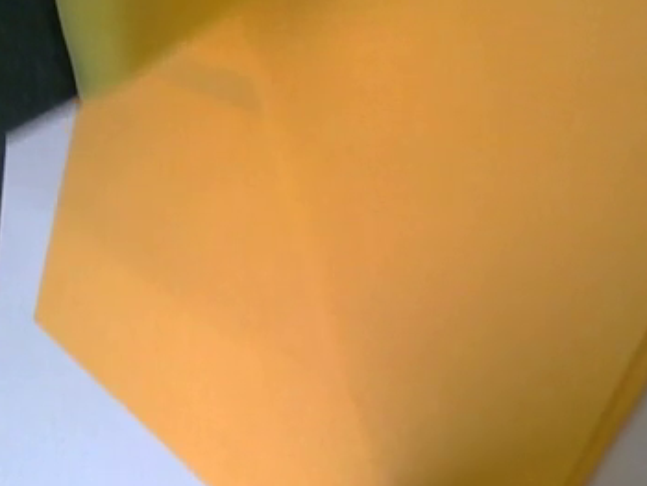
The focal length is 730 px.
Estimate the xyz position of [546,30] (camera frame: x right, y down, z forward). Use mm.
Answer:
(22, -21, 75)

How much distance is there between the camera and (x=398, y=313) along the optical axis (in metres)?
0.088

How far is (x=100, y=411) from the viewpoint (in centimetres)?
12.7

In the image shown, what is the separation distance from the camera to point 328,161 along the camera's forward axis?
3.64 inches

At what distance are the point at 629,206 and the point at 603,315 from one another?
0.011 metres

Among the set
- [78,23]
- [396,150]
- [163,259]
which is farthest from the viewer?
[163,259]

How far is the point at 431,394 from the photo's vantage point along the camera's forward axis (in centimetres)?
8.6

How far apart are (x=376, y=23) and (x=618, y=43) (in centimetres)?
2.8

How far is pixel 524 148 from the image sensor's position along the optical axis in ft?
0.252

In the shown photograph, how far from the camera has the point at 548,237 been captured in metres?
0.076

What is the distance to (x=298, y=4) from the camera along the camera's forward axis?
0.093 m

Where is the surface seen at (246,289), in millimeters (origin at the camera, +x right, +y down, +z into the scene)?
(-11, 7, 103)

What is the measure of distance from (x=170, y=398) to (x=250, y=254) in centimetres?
3.0

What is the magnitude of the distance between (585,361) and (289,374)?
0.135 feet

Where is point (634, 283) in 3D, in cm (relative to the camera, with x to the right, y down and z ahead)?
(3.1, 0.4, 7.1)

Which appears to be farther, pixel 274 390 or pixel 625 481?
pixel 274 390

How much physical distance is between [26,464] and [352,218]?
0.094m

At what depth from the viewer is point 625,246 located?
7.1 cm

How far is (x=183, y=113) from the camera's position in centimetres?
10.7

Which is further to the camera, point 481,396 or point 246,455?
point 246,455

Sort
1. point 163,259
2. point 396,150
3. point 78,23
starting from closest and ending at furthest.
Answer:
point 78,23 → point 396,150 → point 163,259

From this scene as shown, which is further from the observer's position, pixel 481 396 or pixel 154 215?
pixel 154 215

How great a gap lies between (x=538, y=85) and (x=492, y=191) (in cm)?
1.2
